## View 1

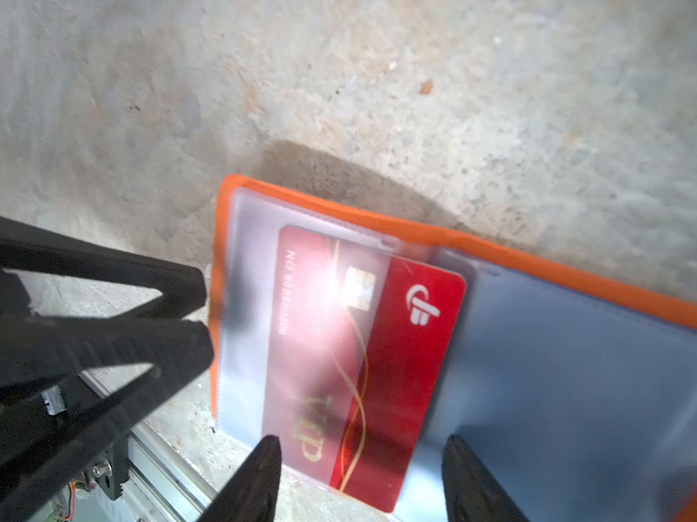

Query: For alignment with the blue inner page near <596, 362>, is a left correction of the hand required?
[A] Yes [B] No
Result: [B]
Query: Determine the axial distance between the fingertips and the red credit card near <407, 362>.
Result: 0.6cm
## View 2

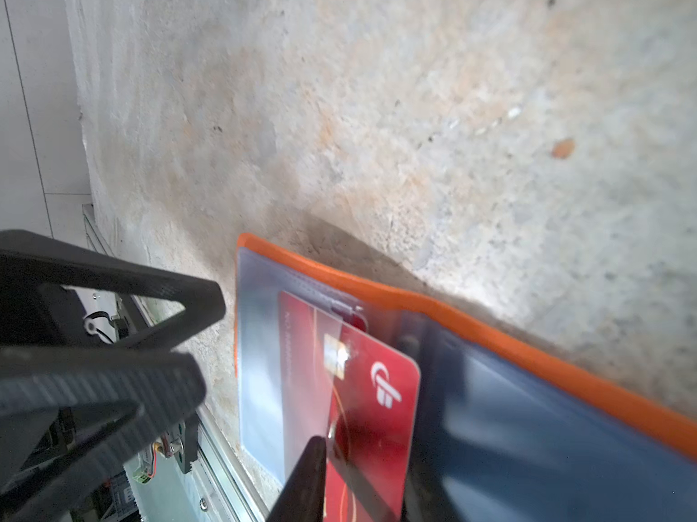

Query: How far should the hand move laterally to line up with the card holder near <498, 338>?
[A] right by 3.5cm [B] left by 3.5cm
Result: [A]
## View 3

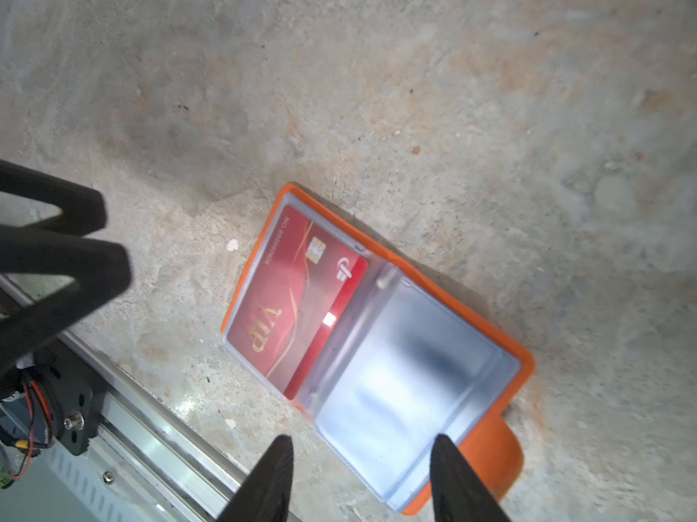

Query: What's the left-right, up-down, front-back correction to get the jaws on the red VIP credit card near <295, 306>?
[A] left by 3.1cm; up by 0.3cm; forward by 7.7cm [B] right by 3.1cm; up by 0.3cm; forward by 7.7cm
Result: [A]
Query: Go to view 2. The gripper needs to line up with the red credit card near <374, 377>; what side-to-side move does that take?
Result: right by 0.5cm
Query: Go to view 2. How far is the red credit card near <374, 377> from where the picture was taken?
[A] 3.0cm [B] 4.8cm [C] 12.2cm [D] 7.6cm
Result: [D]
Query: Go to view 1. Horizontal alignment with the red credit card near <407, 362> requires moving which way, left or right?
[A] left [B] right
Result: [B]
